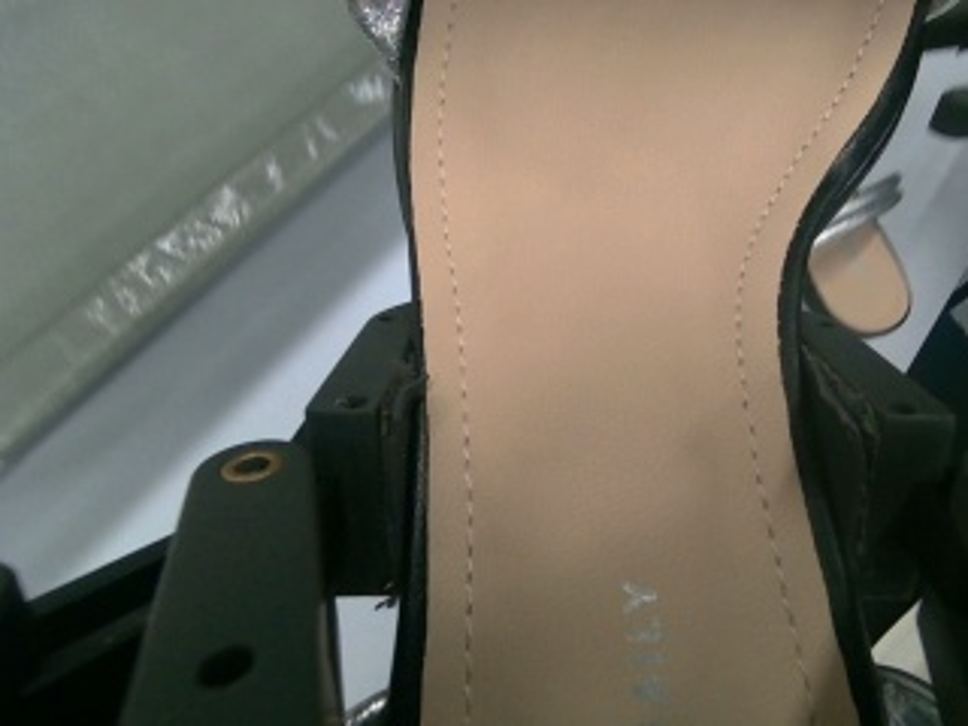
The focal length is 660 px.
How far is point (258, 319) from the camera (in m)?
0.27
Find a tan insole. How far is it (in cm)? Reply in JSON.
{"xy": [854, 270], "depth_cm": 28.8}
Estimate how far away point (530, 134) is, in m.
0.09
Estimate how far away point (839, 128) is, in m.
0.09
